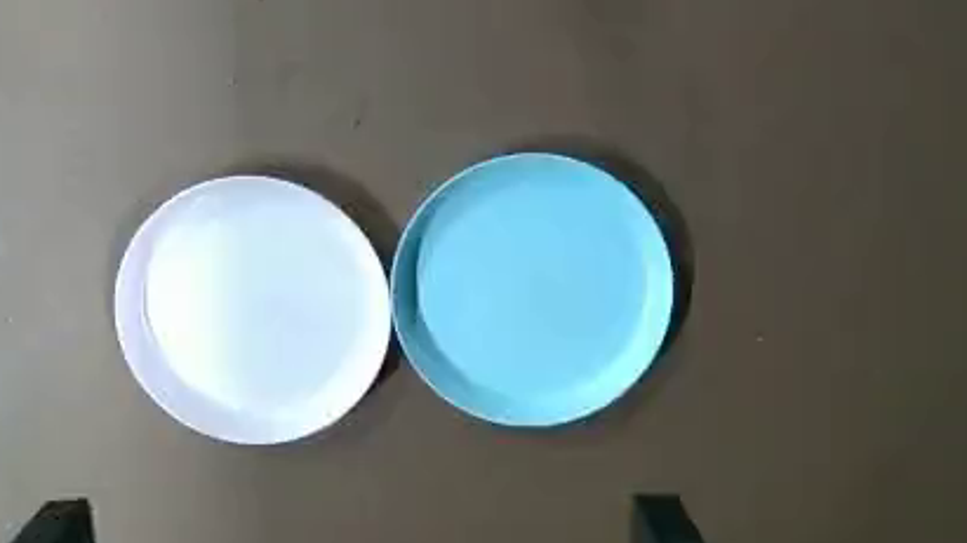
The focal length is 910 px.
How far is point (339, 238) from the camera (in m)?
0.604
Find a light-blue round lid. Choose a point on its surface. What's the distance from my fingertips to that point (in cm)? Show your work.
Where the fingertips would meet: pixel (369, 504), depth ≈ 15.6 cm
Light-blue round lid: pixel (535, 264), depth ≈ 60.5 cm
Ahead = object depth - fingertip depth = 60.5 - 15.6 = 44.9 cm
Right of the fingertips ≈ 8.5 cm
Down from the fingertips ≈ -0.2 cm
Distance = √(ahead² + right² + down²) = √(44.9² + 8.5² + (-0.2)²) = 45.7 cm
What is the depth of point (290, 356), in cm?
62.1
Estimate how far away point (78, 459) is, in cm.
64.2
